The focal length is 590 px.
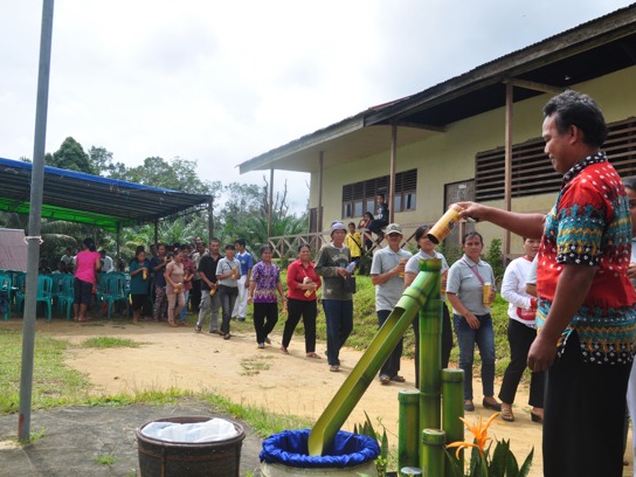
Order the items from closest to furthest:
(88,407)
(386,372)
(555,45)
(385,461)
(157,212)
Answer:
1. (385,461)
2. (88,407)
3. (386,372)
4. (555,45)
5. (157,212)

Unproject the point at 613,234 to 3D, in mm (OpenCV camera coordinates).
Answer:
(990, -14, 1941)

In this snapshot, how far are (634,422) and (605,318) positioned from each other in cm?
149

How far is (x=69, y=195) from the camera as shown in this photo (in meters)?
16.2

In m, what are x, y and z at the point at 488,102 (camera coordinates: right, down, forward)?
(3.83, -3.06, 13.09)

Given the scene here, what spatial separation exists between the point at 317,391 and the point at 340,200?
46.2 feet

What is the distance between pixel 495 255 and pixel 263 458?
10.5 meters

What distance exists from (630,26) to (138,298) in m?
10.9

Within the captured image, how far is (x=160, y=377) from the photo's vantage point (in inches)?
270

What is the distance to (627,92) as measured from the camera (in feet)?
34.5

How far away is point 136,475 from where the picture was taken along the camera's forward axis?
3.11 meters

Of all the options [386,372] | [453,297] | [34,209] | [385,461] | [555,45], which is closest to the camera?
[385,461]

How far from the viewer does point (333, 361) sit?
7.76m

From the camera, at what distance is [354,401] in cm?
183

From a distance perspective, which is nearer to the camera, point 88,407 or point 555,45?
point 88,407

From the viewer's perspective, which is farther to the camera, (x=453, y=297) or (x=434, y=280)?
(x=453, y=297)

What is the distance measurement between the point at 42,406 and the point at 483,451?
374 centimetres

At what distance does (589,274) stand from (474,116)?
12.9 m

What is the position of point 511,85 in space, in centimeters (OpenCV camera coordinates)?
(351, -277, 1055)

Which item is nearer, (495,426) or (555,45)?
(495,426)

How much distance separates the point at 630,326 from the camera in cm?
198

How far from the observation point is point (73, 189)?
49.8 ft

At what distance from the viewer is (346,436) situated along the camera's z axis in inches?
81.0
